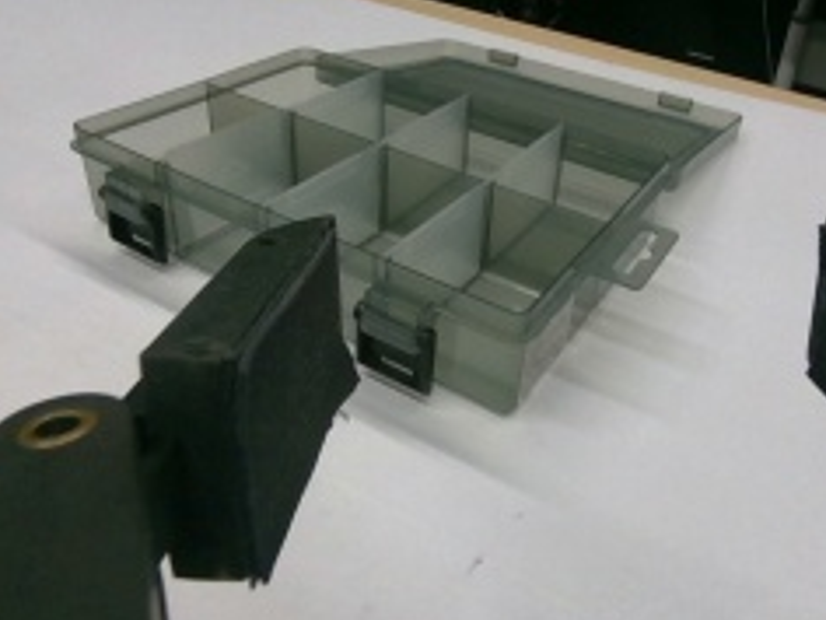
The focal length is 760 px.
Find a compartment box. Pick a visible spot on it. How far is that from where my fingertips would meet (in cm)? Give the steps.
Where the fingertips would meet: pixel (573, 264), depth ≈ 11.2 cm
Compartment box: pixel (523, 169), depth ≈ 30.2 cm
Ahead = object depth - fingertip depth = 30.2 - 11.2 = 19.0 cm
Right of the fingertips ≈ -0.5 cm
Down from the fingertips ≈ -2.6 cm
Straight-line distance = √(ahead² + right² + down²) = √(19.0² + (-0.5)² + (-2.6)²) = 19.2 cm
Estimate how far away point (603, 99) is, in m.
0.453
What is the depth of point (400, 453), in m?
0.220
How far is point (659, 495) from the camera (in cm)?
21.6
